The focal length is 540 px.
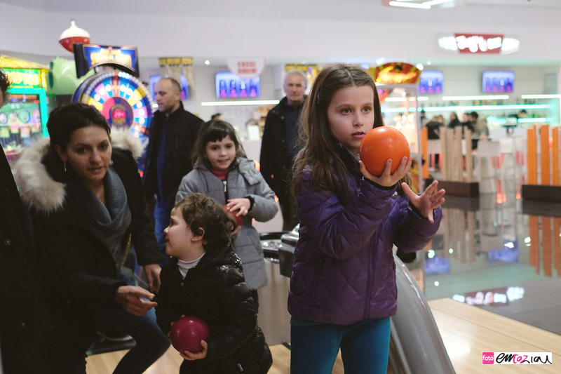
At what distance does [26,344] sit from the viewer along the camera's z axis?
1526 millimetres

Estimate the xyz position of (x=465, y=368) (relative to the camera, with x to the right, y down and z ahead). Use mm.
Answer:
(959, 939, 2777)

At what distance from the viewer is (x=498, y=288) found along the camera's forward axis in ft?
14.4

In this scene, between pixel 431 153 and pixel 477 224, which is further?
pixel 431 153

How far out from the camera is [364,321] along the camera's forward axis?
152 centimetres

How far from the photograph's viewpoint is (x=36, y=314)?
1.56 meters

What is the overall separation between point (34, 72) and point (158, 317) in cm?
506

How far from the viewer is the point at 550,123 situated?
17.8 m

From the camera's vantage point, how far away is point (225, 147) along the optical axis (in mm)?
2805

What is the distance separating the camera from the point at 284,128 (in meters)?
4.30

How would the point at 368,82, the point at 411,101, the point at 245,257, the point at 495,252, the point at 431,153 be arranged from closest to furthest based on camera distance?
the point at 368,82
the point at 245,257
the point at 495,252
the point at 411,101
the point at 431,153

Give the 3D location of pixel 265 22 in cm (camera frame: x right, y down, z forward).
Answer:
(-31, -339, 1105)

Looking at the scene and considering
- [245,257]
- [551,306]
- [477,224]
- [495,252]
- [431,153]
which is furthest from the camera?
[431,153]

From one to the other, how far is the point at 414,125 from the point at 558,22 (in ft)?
27.4

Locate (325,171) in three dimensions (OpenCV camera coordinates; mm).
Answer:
(123, -43, 1487)

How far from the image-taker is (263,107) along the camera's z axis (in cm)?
1341

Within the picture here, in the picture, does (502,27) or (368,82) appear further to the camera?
(502,27)

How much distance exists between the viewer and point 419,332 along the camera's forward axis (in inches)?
85.4

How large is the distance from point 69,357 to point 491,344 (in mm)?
2303

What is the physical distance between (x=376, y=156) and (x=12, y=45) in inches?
356

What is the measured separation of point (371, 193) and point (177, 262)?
2.71 ft

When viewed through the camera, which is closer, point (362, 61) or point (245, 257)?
point (245, 257)

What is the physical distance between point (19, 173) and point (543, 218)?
7.04 meters
